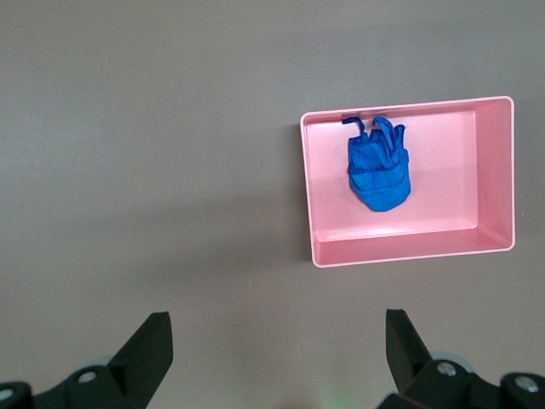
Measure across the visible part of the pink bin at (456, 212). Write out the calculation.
Actual size ≈ 33.5 cm
Edges: (306, 190), (513, 173)
Size in the image = √((513 − 306)² + (190 − 173)²) = 208 px
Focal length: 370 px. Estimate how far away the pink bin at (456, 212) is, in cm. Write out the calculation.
Distance from the camera = focal length × actual size ÷ size in the image = 370 × 33.5 ÷ 208 = 59.6 cm
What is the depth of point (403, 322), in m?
0.135
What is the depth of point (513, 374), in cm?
10.0
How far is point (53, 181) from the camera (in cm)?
64.9
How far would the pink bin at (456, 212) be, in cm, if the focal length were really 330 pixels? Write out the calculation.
Distance from the camera = focal length × actual size ÷ size in the image = 330 × 33.5 ÷ 208 = 53.1 cm
